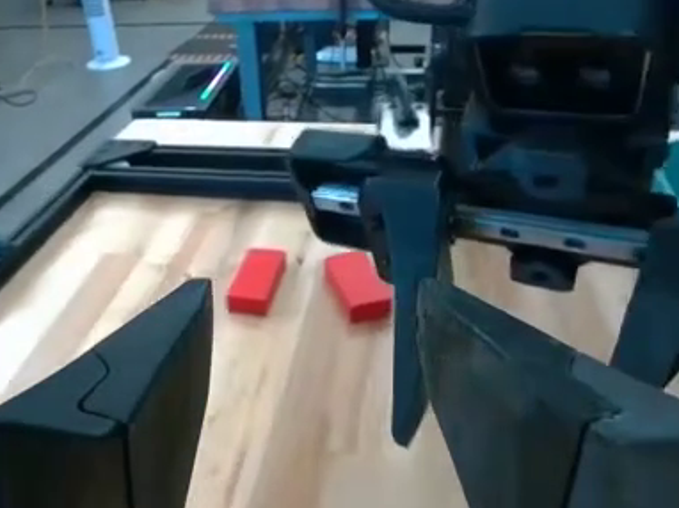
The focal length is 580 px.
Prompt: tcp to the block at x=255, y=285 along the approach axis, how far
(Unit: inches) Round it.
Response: 11 in

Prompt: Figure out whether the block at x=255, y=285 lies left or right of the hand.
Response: Left

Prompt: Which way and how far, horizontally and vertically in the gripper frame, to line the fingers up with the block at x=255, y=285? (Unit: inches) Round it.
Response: 1 in left; 5 in down

